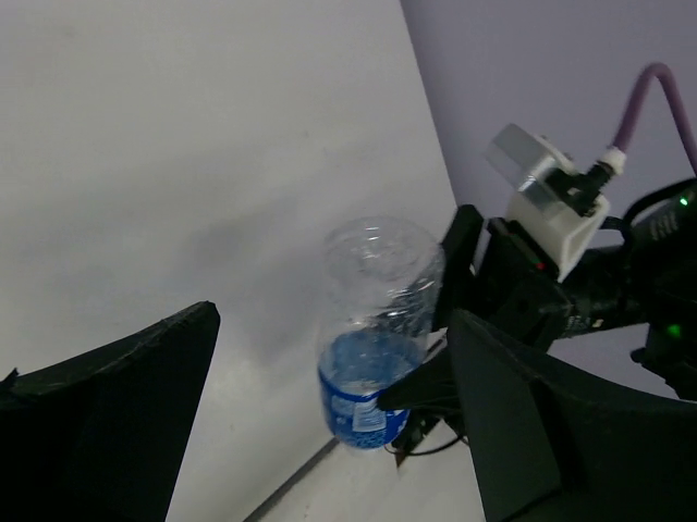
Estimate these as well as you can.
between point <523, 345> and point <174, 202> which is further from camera point <174, 202>
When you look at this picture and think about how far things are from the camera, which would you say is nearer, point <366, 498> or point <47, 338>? point <47, 338>
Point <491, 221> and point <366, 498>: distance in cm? 53
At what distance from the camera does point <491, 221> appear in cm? 27
